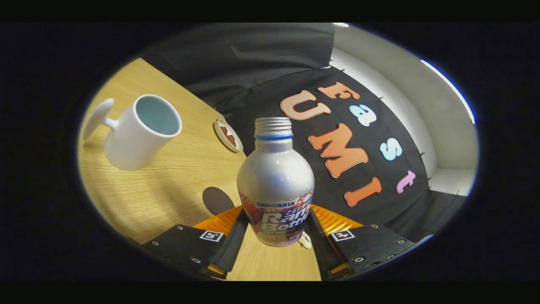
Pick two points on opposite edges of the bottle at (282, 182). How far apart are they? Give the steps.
Real span ≈ 5.9 cm
Endpoints: (236, 182), (314, 182)
Span in the image = 314 - 236 = 78 px
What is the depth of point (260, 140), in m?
0.095
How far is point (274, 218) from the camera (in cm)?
9.9
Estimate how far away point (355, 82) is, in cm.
74.3
